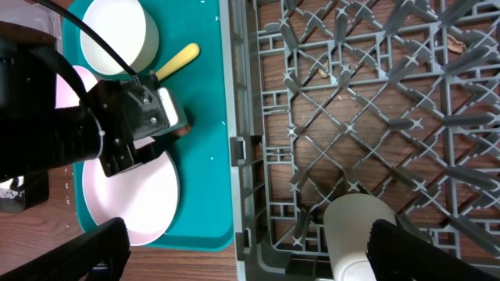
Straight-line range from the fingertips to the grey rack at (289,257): 0.249 m.
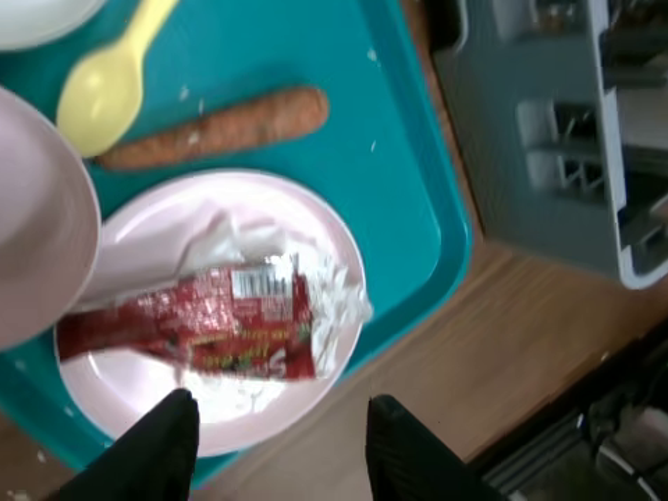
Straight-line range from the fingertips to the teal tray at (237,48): 0.204 m.
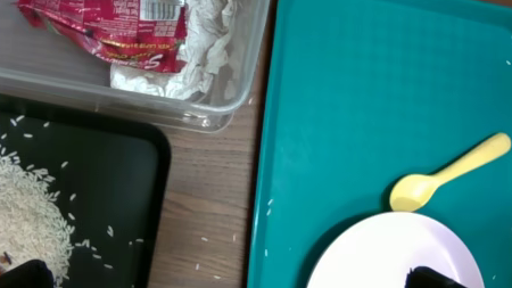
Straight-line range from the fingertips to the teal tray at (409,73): 0.355 m.
